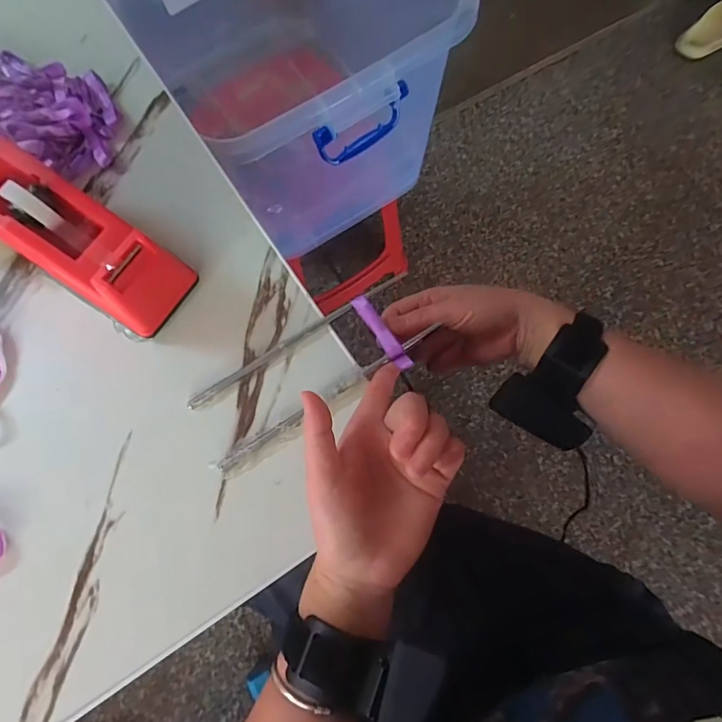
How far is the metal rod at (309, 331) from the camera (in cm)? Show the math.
Edges: (188, 408), (405, 274)
Physical span ~ 18.5 cm
Apparent span = sqrt((405 - 188)**2 + (408 - 274)**2) = 255 px
Focal length ~ 460 px
Distance from the camera = focal length * physical span / apparent span = 460 * 18.5 / 255 = 33.4 cm
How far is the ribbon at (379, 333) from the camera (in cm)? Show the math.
Edges: (357, 297), (407, 369)
Physical span ~ 6.3 cm
Apparent span = sqrt((407 - 357)**2 + (369 - 297)**2) = 88 px
Distance from the camera = focal length * physical span / apparent span = 460 * 6.3 / 88 = 32.9 cm
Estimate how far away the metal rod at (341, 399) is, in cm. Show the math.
Edges: (219, 470), (438, 327)
Physical span ~ 18.3 cm
Apparent span = sqrt((438 - 219)**2 + (470 - 327)**2) = 262 px
Distance from the camera = focal length * physical span / apparent span = 460 * 18.3 / 262 = 32.1 cm
